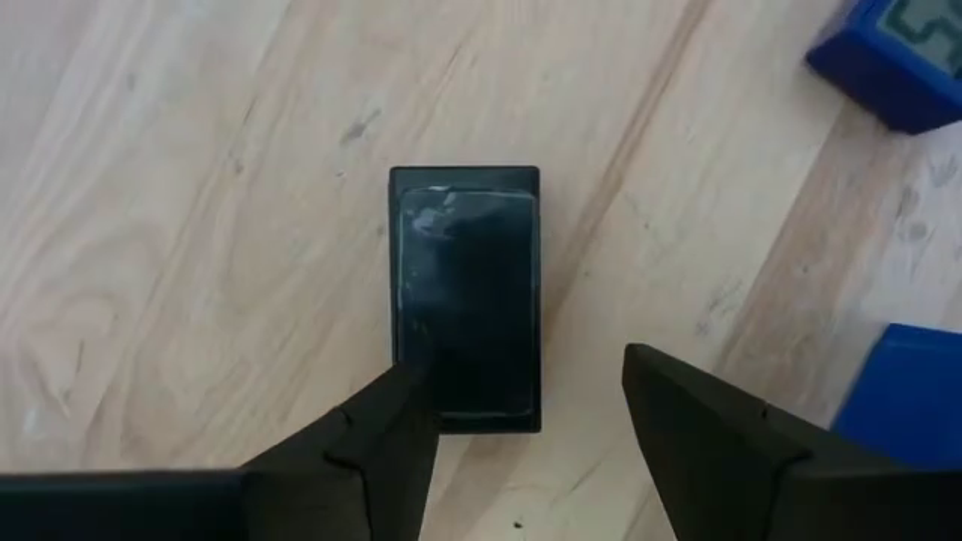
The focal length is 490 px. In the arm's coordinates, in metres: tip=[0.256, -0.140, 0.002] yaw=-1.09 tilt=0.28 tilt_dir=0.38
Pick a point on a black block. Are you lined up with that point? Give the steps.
Black block: pixel (465, 298)
Where the gripper would land: (530, 360)
Gap right in the picture ≈ -0.014 m
Gap up in the picture ≈ 0.015 m
Picture right, in the arm's axes = (cos(yaw), sin(yaw)) = (cos(-1.09), sin(-1.09)) = (0.462, -0.887)
Picture up, in the arm's axes = (-sin(yaw), cos(yaw)) = (0.887, 0.462)
Move = gap right * picture right + gap up * picture up = -0.014 * (0.462, -0.887) + 0.015 * (0.887, 0.462) = (0.007, 0.019) m
Goal = tip + move = (0.256, -0.140) + (0.007, 0.019) = (0.263, -0.121) m
Distance to move = sqrt(0.007^2 + 0.019^2) = 0.02025 m
Lined up (within 0.02 m)? 0.02025 >= 0.02, so no
